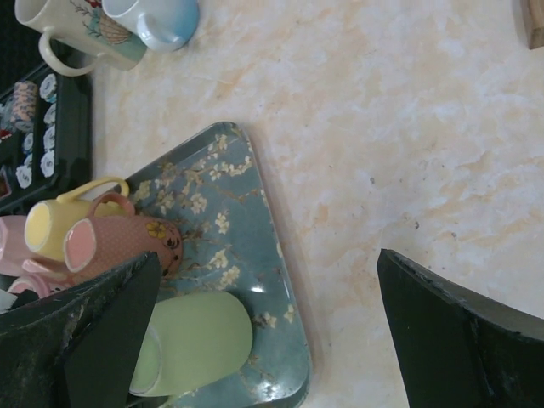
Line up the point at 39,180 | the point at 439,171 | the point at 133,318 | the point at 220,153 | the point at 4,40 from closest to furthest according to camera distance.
the point at 133,318 → the point at 439,171 → the point at 220,153 → the point at 39,180 → the point at 4,40

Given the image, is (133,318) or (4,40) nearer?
(133,318)

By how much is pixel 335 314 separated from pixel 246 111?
242 mm

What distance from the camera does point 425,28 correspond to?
0.334m

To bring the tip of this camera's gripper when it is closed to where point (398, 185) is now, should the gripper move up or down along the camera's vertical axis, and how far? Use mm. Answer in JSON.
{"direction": "up", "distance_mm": 38}

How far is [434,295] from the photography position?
97mm

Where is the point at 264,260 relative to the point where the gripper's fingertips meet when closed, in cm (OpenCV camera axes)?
(-0.6, 3.6, 22.5)

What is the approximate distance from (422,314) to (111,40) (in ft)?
1.754

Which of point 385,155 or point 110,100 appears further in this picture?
point 110,100

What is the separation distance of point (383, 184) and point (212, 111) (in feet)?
0.768

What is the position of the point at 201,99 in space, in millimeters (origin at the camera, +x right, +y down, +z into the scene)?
(-90, -133, 467)

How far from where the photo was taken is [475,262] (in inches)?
11.09

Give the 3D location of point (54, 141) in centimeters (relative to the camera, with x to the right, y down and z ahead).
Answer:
(-30.6, -8.8, 52.1)

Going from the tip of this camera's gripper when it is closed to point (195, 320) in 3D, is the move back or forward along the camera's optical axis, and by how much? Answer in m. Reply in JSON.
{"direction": "forward", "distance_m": 0.159}

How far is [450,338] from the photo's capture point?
0.089 m

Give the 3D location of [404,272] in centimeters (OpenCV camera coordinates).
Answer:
(4.4, 2.3, 12.0)

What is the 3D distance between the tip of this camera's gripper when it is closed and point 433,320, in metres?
0.069

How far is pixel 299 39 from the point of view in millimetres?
405

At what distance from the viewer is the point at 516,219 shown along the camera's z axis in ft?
0.895

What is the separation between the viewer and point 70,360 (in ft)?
0.273

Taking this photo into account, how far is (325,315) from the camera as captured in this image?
13.22 inches

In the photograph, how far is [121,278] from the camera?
4.43 inches

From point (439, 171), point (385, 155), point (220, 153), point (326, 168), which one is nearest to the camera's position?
point (439, 171)

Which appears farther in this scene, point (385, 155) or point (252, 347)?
point (252, 347)

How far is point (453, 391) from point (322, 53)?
0.362 metres

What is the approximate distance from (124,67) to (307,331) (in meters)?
0.458

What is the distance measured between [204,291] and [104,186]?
0.813 ft
